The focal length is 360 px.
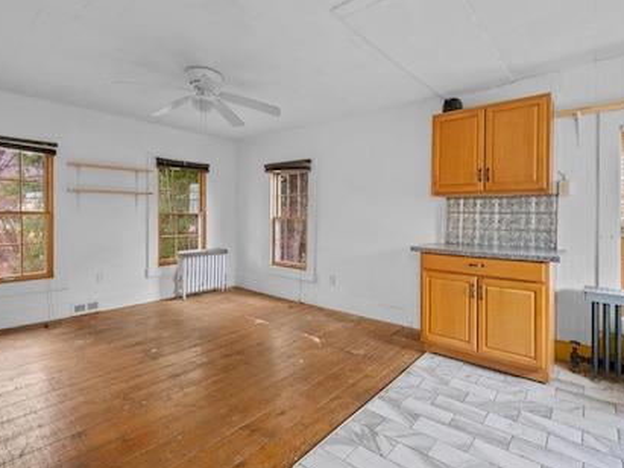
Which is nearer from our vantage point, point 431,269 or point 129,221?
point 431,269

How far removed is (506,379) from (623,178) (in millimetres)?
1853

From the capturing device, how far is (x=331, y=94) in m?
3.73

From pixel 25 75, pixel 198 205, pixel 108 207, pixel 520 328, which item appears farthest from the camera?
pixel 198 205

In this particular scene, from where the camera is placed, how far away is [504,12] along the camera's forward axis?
7.11 ft

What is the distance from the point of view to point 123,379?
2.86 meters

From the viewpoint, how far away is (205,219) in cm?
574

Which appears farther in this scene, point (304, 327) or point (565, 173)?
point (304, 327)

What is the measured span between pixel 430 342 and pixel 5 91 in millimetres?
4990

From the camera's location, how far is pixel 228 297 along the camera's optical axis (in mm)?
5497

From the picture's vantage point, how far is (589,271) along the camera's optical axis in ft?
9.86

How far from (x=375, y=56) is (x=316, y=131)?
217 cm

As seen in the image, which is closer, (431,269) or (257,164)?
(431,269)

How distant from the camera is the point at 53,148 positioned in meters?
4.15

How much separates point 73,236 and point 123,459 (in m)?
3.28

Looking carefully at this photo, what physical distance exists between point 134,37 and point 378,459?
308cm

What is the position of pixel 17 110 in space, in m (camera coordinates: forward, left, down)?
(3.90, 3.17, -1.34)

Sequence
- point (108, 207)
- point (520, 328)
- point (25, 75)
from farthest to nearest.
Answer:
point (108, 207) → point (25, 75) → point (520, 328)

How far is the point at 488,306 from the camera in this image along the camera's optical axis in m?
2.94

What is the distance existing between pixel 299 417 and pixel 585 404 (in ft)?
6.18

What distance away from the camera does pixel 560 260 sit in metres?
2.85

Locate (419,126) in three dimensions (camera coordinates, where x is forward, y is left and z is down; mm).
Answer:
(3930, -1195, -1190)

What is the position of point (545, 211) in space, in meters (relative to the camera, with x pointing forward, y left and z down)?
(3.20, -2.09, -0.20)
